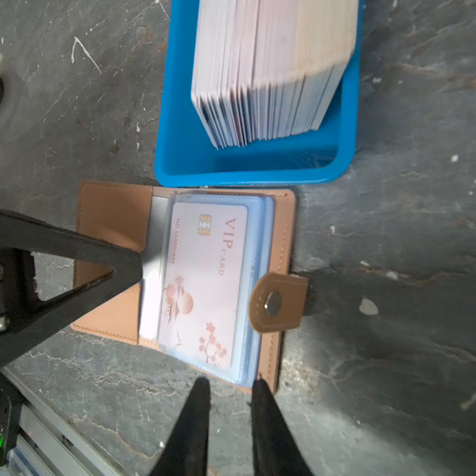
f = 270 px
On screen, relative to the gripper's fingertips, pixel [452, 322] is higher.
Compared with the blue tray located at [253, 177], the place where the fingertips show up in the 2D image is lower.
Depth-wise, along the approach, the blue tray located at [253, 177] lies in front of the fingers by 5 cm.
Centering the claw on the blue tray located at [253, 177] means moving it 1 cm right and 6 cm up.
